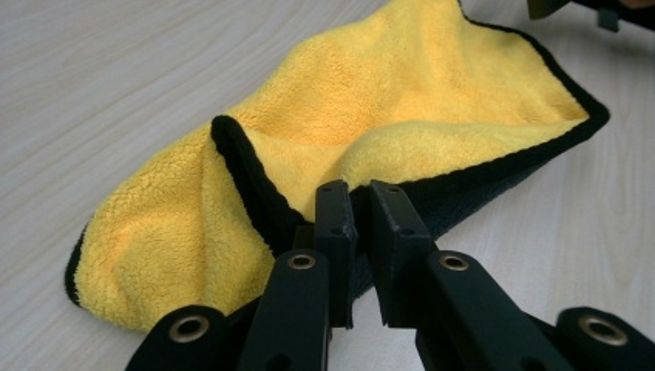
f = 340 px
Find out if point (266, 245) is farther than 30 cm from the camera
no
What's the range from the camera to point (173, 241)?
approx. 13.7 cm
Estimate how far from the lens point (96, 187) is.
approx. 17.0 cm
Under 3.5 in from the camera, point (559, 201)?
no
